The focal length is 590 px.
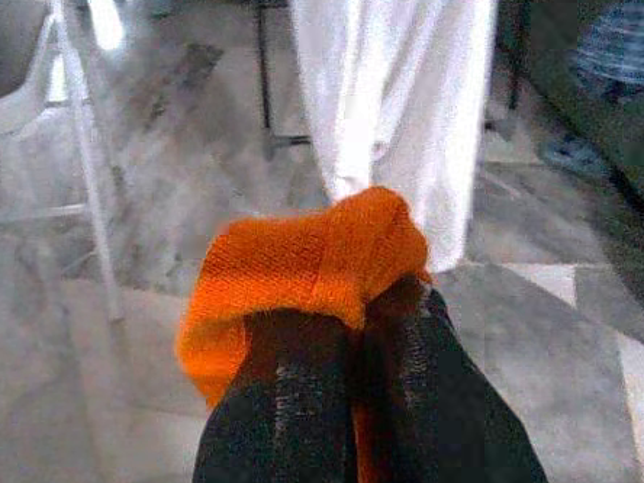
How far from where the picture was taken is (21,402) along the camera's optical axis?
799 mm

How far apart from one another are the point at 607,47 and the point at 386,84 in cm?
24.2

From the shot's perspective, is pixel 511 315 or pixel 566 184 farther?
pixel 566 184

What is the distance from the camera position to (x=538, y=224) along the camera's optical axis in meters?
1.093

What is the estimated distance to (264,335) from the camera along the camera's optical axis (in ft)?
0.245

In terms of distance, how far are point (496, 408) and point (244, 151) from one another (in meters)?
1.171

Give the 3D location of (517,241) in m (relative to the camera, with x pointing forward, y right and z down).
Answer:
(1.057, 0.347, 0.001)

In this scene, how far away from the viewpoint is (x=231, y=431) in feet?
0.202

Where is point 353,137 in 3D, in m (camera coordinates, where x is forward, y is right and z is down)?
(0.711, 0.037, -0.125)

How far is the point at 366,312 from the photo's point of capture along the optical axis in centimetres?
8.2

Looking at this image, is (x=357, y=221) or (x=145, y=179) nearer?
(x=357, y=221)

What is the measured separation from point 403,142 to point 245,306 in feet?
2.092

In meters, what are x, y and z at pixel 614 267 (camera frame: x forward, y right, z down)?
(1.030, 0.507, 0.046)

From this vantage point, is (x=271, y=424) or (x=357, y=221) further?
(x=357, y=221)

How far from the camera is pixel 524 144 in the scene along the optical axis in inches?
49.67

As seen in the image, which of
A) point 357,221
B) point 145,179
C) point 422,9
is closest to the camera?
point 357,221

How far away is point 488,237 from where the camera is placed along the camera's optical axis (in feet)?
3.471

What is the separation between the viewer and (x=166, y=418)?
2.623ft

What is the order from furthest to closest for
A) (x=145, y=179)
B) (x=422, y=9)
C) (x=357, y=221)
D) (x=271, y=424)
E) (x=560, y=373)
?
(x=145, y=179) > (x=560, y=373) > (x=422, y=9) > (x=357, y=221) > (x=271, y=424)

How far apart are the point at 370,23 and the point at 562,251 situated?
0.617 metres

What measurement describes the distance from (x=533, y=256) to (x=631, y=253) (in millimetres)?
186

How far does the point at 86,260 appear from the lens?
0.973 metres
